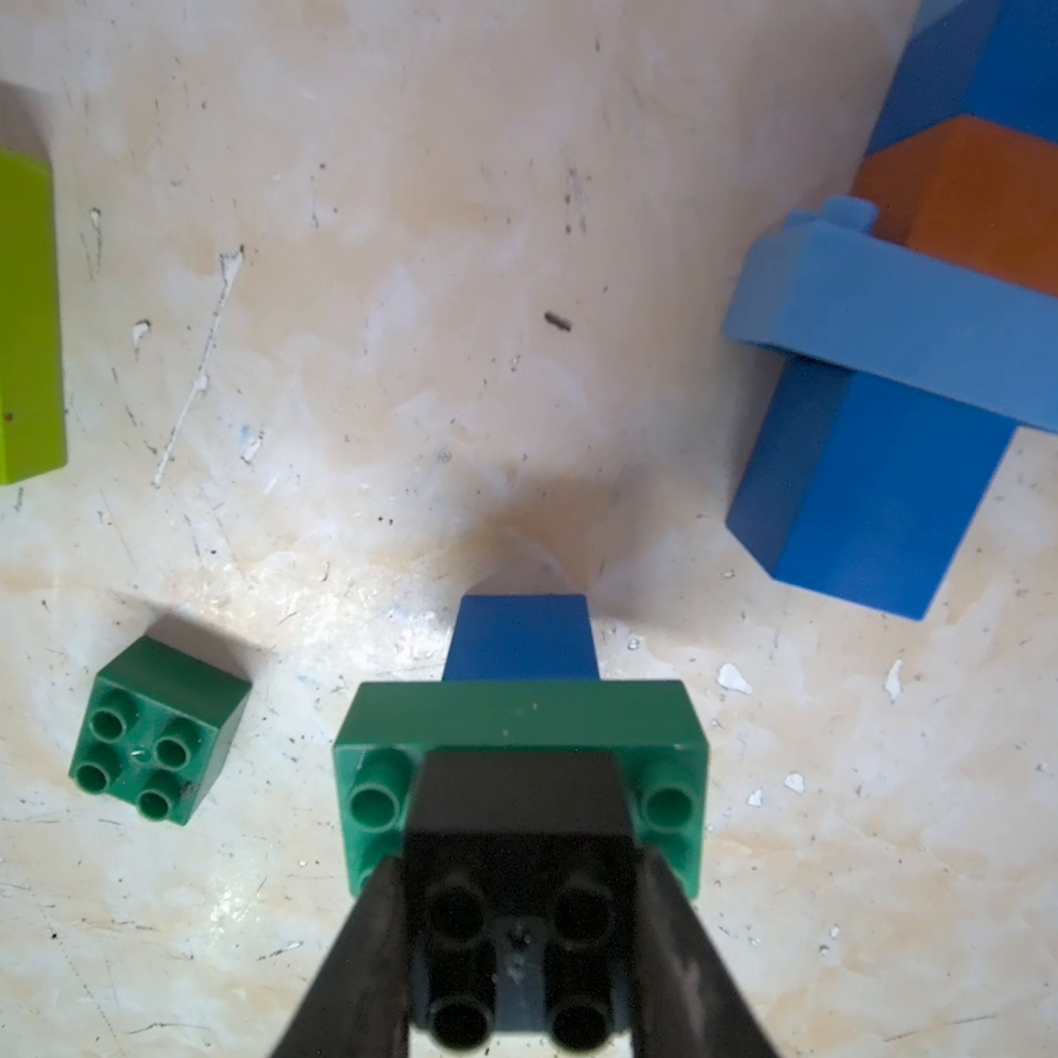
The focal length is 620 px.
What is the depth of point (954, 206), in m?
0.102
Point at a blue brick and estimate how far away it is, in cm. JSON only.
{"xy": [522, 638], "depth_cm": 13.9}
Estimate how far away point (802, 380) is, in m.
0.128
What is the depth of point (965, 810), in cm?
17.1
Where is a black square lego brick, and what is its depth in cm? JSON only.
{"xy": [518, 814], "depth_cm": 8.6}
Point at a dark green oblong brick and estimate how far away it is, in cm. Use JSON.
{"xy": [518, 714], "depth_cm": 10.9}
